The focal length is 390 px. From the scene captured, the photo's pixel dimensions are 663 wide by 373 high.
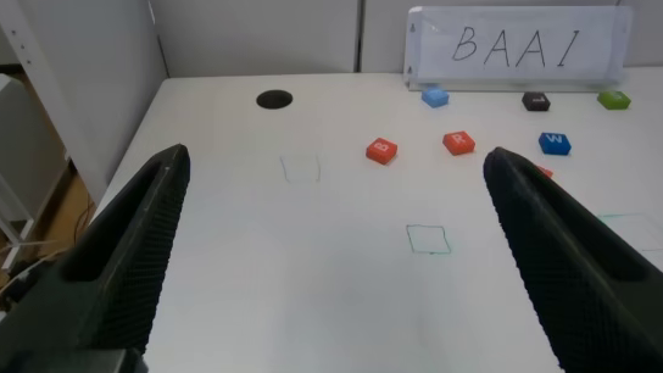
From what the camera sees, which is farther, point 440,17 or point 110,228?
point 440,17

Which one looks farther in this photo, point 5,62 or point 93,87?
point 5,62

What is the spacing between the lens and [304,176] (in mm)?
499

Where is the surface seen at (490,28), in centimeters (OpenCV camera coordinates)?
(25.1, -25.0, 63.1)

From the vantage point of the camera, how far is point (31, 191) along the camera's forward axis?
1.25 m

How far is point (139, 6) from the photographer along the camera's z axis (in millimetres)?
580

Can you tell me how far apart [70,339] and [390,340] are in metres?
0.32

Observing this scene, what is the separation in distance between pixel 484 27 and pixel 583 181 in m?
0.28

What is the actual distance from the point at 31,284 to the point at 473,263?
1.27 meters

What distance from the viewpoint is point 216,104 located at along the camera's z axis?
0.62 m

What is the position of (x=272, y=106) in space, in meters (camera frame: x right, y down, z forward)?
(-0.094, -0.126, 0.612)

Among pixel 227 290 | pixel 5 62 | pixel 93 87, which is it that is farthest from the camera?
pixel 5 62

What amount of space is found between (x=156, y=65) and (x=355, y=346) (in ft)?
1.85

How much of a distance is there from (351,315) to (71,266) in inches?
12.36

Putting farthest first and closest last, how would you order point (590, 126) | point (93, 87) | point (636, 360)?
1. point (590, 126)
2. point (93, 87)
3. point (636, 360)

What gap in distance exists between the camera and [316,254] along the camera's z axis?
41.4 centimetres

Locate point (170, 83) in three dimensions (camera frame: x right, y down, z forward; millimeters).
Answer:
(-281, -179, 659)

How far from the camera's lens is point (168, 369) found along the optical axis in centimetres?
32.2

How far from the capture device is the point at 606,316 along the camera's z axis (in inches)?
3.03

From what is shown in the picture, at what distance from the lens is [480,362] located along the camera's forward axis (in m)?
0.34

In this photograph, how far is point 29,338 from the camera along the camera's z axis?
0.205 ft

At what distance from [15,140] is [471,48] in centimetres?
134.6

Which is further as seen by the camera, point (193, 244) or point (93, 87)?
point (93, 87)
